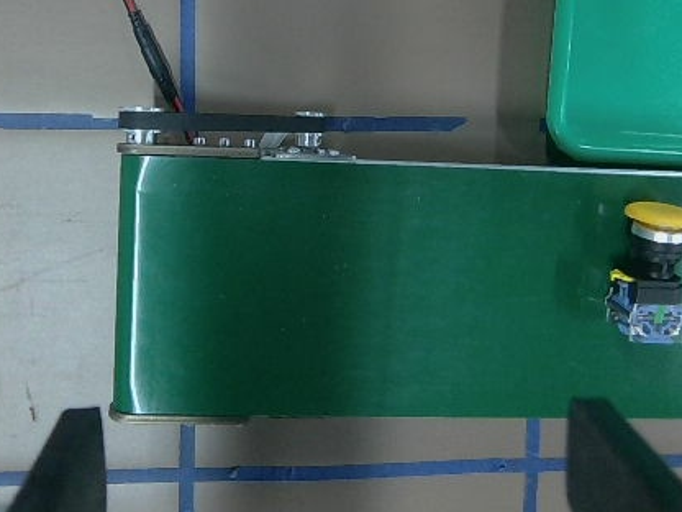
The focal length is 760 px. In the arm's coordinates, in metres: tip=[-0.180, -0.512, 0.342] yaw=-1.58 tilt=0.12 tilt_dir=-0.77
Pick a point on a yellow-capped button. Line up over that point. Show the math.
Yellow-capped button: at (653, 214)
Where the gripper would land: (256, 237)
Error right in the image: about 0.231 m
Error up in the image: about 0.007 m
Image right, in the arm's axes = (cos(yaw), sin(yaw)) = (cos(-1.58), sin(-1.58)) = (-0.009, -1.000)
Image up, in the arm's axes = (-sin(yaw), cos(yaw)) = (1.000, -0.009)
Move = error right * image right + error up * image up = 0.231 * (-0.009, -1.000) + 0.007 * (1.000, -0.009) = (0.005, -0.231) m
New position = tip + move = (-0.180, -0.512) + (0.005, -0.231) = (-0.175, -0.743) m
Distance to move = sqrt(0.005^2 + (-0.231)^2) = 0.231 m
Lined up to begin with (within 0.02 m)? 0.231 >= 0.02, so no
